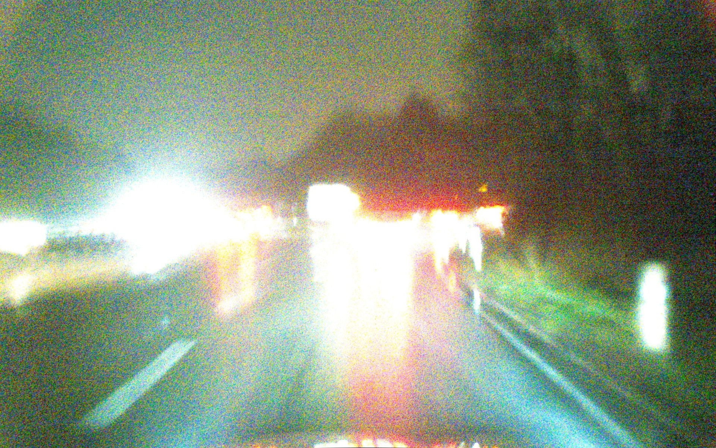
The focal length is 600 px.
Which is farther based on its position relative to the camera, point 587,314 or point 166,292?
point 166,292

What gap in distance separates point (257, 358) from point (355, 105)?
119ft

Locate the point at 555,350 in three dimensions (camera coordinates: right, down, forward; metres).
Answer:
(2.22, 1.44, 6.99)

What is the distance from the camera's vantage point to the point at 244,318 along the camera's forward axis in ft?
29.2

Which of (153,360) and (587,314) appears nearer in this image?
(153,360)

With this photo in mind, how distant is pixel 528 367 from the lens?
20.4 feet

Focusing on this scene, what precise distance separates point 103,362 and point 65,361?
0.45 m

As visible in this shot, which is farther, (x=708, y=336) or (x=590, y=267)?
(x=590, y=267)

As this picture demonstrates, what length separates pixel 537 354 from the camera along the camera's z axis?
687 cm

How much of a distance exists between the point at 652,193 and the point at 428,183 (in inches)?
2191

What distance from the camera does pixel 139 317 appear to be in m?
9.10

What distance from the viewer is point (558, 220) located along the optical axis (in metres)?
18.2

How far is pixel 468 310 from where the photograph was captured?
10.2m

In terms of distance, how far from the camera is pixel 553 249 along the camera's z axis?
1884cm

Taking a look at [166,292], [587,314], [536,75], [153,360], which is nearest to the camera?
[153,360]

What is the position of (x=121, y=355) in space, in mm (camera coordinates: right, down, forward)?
(-2650, 1410, 6591)

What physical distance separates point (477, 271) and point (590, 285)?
4.16 metres

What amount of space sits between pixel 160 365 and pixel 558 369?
4.08m

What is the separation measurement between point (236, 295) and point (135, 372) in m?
5.61

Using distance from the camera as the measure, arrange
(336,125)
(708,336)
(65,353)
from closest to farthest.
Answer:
1. (65,353)
2. (708,336)
3. (336,125)

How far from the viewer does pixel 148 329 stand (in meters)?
8.03

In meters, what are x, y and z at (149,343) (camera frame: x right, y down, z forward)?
(-2.53, 1.38, 7.09)

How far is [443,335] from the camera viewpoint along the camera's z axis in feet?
25.5
